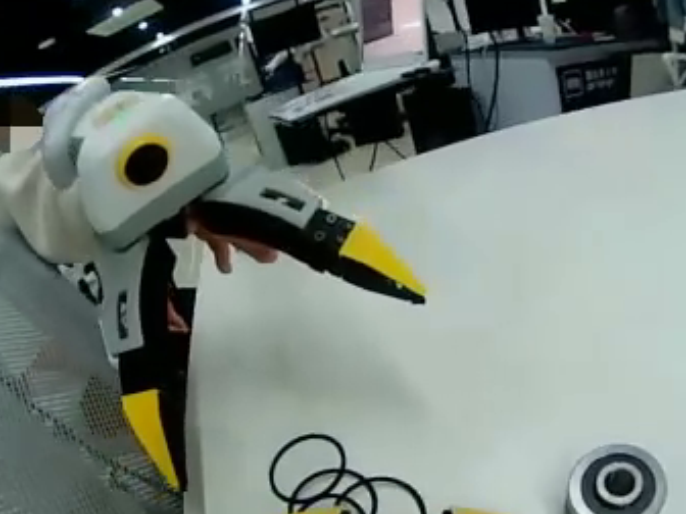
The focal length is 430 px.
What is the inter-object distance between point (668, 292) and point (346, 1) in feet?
17.499

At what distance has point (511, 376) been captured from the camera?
212 mm

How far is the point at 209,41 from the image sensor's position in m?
4.766

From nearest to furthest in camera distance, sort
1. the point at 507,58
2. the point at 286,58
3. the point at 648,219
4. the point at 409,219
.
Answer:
the point at 648,219 → the point at 409,219 → the point at 507,58 → the point at 286,58

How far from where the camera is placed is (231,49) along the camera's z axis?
482.8 centimetres

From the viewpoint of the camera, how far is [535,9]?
225.4cm

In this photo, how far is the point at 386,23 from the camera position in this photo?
74.7cm

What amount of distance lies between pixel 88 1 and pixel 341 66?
288.0 centimetres

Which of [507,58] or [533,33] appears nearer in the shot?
[507,58]

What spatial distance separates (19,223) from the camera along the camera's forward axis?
0.263 meters

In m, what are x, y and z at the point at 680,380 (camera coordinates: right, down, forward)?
(0.172, 0.059, 0.164)

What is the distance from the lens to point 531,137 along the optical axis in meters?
0.547

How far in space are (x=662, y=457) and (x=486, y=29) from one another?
2.765 m

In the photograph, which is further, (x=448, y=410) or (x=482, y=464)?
(x=448, y=410)

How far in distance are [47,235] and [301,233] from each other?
0.207 meters

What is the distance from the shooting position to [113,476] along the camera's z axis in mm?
207

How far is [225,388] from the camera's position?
0.931 feet

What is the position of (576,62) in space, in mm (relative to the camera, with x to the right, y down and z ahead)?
(1108, -1000, 1750)

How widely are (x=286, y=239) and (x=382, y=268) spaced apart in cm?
5.3

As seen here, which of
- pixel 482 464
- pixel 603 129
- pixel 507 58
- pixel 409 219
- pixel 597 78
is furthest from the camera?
pixel 507 58

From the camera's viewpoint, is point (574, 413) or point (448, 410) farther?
point (448, 410)

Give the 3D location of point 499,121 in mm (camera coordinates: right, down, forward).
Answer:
(881, -807, 2307)

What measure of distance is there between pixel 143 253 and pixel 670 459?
0.271m
